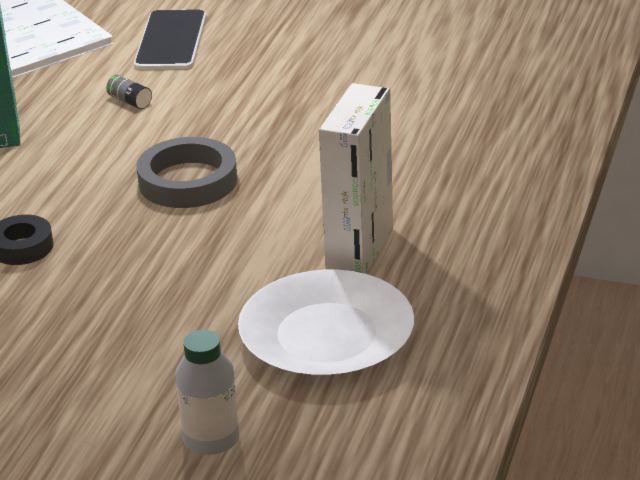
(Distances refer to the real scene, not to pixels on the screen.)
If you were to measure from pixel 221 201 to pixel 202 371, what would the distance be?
15.77 inches

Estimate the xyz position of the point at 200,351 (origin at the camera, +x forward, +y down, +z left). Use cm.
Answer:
(139.1, 9.1, 9.7)

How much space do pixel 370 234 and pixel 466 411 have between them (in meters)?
0.241

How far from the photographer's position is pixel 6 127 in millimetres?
1868

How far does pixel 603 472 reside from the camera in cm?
249.6

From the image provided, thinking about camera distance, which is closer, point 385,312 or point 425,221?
point 385,312

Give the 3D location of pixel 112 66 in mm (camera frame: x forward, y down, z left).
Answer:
(2031, -207, 247)

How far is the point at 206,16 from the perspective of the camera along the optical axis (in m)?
2.132

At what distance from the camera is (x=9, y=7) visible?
7.058 feet

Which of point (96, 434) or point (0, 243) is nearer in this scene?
point (96, 434)

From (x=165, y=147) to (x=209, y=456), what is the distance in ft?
1.575

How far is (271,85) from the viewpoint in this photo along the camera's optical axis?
1.975 metres

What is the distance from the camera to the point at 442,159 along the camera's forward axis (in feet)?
5.980

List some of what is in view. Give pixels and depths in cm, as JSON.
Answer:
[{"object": "bottle", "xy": [207, 395], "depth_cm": 140.4}]

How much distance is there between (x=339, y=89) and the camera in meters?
1.961

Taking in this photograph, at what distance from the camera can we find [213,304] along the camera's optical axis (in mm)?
1620

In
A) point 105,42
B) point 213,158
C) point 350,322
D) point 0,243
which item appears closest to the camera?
point 350,322

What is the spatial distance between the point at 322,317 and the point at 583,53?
0.598 m
